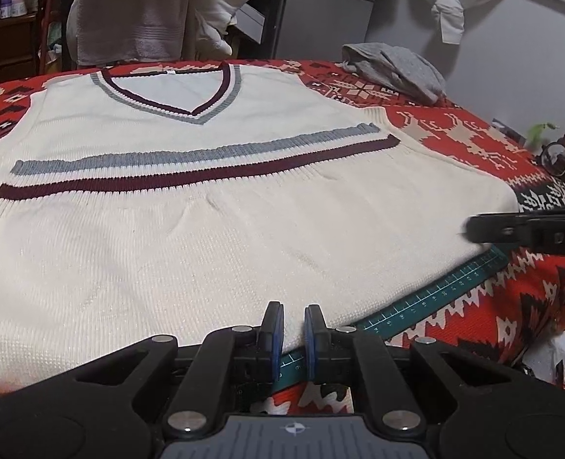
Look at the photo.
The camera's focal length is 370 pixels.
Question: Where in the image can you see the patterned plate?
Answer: I don't see a patterned plate.

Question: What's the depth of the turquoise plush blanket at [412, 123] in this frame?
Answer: I'd need a view that shows the turquoise plush blanket, and this one doesn't.

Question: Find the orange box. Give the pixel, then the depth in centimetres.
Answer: This image doesn't seem to have an orange box in it.

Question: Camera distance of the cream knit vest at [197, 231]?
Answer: 20.9 centimetres

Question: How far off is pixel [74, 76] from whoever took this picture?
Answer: 41.7 centimetres

